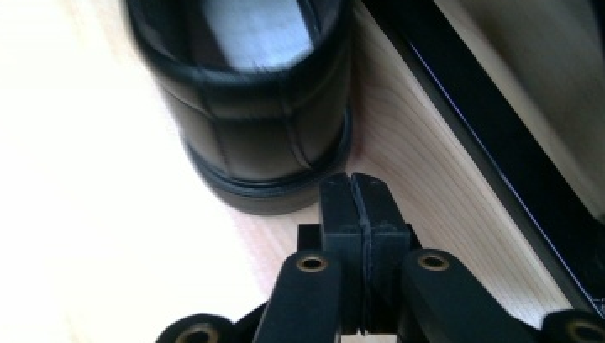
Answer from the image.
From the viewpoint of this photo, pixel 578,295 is 16.3 cm away.
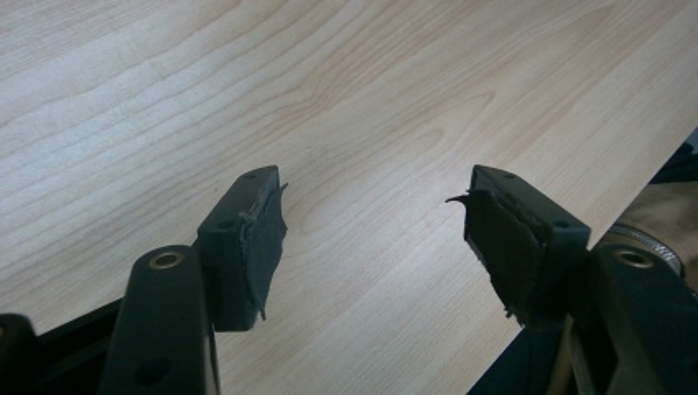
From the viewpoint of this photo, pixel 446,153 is 21.4 cm away.
